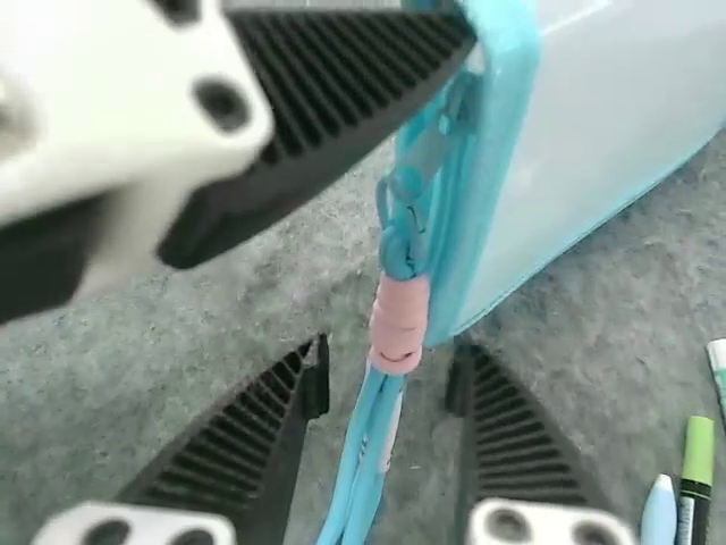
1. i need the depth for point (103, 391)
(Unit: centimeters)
The camera is 18.3 centimeters from point (103, 391).
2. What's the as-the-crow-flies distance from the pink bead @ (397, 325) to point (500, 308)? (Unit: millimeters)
About 88 millimeters.
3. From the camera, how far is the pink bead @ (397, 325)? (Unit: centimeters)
Maybe 14.1 centimeters.
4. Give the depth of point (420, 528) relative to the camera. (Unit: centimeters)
The camera is 18.3 centimeters from point (420, 528).
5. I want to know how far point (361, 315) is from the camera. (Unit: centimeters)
Approximately 20.5 centimeters.
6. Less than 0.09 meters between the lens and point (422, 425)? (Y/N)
N
